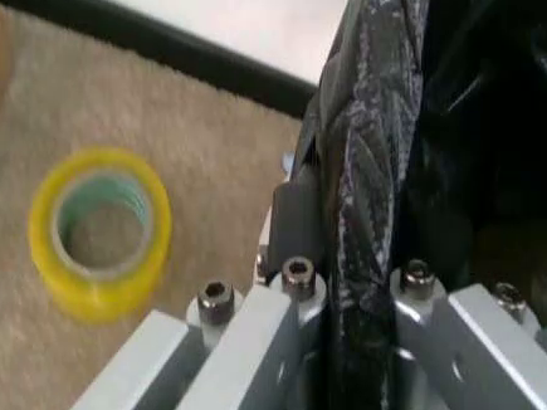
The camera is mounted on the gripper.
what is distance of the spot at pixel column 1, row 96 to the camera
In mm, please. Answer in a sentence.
The spot at pixel column 1, row 96 sits 448 mm from the camera.
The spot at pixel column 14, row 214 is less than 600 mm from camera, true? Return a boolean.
true
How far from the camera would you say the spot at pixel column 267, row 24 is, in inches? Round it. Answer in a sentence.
From the lens, the spot at pixel column 267, row 24 is about 18 in away.
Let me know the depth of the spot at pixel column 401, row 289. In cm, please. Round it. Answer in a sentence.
Looking through the camera, the spot at pixel column 401, row 289 is about 9 cm away.
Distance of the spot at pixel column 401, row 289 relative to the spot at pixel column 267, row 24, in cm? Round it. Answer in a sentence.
The estimated distance from the spot at pixel column 401, row 289 to the spot at pixel column 267, row 24 is 41 cm.
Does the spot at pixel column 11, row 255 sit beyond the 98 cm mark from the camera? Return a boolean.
false
